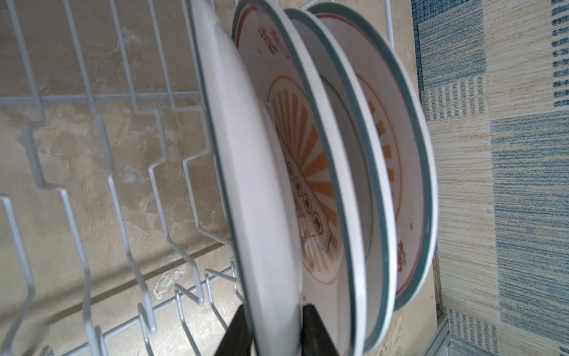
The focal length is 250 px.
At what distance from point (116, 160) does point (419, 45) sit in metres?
0.610

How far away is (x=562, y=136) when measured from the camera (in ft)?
1.366

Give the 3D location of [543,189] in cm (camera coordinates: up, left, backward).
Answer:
(-2.0, -45.8, -44.7)

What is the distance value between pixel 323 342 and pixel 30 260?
0.640ft

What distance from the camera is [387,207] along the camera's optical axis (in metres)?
0.081

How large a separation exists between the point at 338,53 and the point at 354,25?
0.124 feet

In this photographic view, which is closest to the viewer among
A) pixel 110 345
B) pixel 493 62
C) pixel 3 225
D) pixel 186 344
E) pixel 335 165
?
pixel 335 165

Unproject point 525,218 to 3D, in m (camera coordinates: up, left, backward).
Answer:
(-0.071, -0.451, -0.471)

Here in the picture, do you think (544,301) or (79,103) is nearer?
(79,103)

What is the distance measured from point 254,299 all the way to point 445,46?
625mm

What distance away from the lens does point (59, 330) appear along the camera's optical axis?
0.165 metres

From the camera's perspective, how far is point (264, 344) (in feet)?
0.218

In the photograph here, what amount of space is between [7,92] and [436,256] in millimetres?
750

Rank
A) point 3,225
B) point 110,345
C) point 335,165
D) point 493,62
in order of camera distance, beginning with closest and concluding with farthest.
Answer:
point 335,165, point 3,225, point 110,345, point 493,62

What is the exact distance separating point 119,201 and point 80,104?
0.230 ft

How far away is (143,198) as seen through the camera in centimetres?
19.8

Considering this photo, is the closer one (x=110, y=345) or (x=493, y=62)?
(x=110, y=345)

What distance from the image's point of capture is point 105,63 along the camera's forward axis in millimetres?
181

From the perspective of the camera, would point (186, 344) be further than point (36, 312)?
Yes

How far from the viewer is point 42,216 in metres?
0.160

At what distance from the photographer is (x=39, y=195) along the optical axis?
0.160 meters

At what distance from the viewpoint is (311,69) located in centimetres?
7.7

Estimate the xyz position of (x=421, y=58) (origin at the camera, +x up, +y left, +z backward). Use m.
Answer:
(0.245, -0.298, -0.547)
